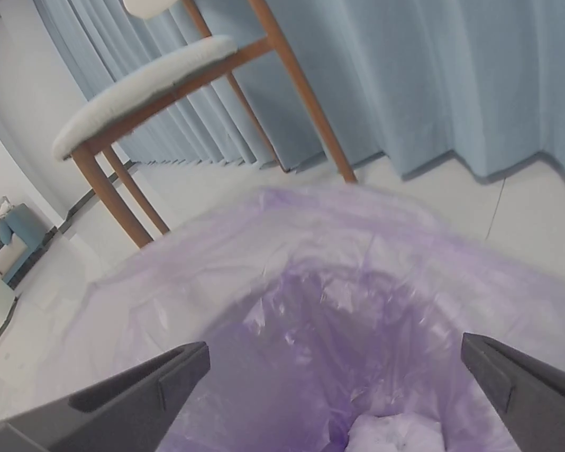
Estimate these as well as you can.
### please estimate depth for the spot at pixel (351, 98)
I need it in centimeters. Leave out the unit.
57.7

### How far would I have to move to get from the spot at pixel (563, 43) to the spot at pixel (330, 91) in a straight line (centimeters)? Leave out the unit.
47.6

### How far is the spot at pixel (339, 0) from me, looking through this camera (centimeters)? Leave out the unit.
35.4

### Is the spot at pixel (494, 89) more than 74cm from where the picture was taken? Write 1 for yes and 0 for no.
0

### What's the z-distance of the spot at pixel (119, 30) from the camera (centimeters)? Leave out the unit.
103.9

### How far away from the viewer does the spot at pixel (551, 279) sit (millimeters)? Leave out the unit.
252

